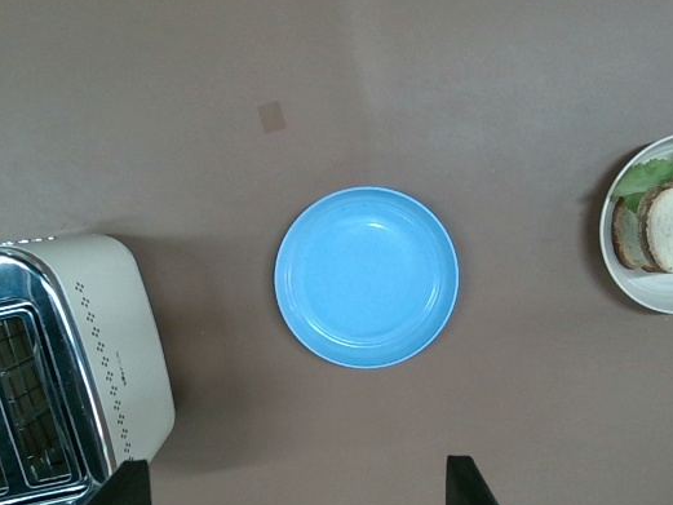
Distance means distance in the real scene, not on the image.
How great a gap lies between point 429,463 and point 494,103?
419mm

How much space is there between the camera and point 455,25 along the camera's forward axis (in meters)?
0.541

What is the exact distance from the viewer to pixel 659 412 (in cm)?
58.9

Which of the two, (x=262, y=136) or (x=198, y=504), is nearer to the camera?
(x=262, y=136)

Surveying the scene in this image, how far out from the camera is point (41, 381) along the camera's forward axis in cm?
38.2

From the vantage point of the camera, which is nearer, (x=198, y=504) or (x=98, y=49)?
(x=98, y=49)

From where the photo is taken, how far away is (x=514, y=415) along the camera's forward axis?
584mm

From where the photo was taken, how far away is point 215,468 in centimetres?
58.0

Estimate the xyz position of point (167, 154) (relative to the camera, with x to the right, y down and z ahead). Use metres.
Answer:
(-0.183, -0.105, 0.545)

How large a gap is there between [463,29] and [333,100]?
156mm

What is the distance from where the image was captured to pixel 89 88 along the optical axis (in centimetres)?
53.6

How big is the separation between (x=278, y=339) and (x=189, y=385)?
0.386 ft

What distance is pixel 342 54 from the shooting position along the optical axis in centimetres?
54.1

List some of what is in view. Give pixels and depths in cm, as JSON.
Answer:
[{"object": "cream toaster", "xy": [110, 353], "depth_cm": 42.5}, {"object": "blue plate", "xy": [366, 279], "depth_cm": 55.6}]

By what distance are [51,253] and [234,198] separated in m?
0.200

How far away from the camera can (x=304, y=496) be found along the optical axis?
587 millimetres

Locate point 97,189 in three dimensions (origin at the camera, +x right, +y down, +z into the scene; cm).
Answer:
(-26.1, -6.9, 54.6)

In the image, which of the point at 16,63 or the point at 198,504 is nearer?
the point at 16,63
